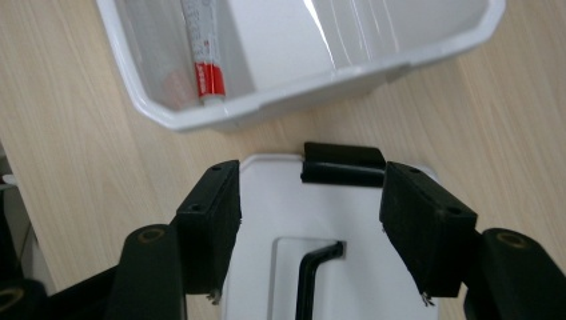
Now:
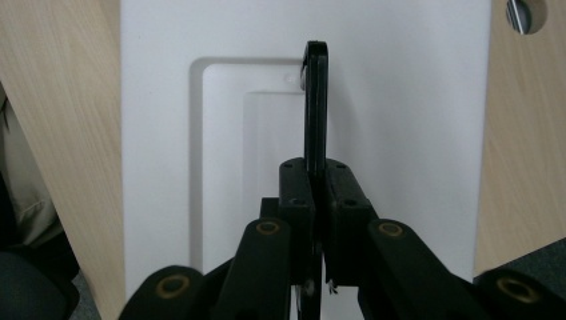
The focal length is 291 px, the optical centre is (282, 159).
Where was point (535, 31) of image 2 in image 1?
out of view
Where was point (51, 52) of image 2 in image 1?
[83, 194]
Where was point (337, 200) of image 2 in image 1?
on the gripper
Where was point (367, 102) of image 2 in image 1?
out of view
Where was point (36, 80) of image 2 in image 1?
[68, 223]
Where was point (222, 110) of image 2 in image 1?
out of view
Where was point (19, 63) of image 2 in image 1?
[51, 206]
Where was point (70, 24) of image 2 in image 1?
[103, 164]
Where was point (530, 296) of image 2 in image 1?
on the gripper
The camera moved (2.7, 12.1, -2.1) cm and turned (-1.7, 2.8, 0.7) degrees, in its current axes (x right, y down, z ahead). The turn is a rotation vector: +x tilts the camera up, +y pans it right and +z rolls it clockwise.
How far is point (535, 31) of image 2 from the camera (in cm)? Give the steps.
In image 1: out of view, so can't triangulate
Depth by eye ≈ 31.9 cm
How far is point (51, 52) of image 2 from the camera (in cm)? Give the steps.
In image 1: (83, 194)
Lens distortion: small
Without the rotation = (83, 194) rotated by (1.7, -2.8, -0.7) degrees = (63, 189)
Disparity in y = 189 - 52 = 137 px
Pixels from centre = 189 - 159 = 30 px
Depth = (focal length · move down - pixels from centre · move ahead) / disparity = (291 · 12.1 - 30 · (-2.1)) / 137 = (3521.1 - (-63)) / 137 = 3584.1 / 137 = 26.2 cm
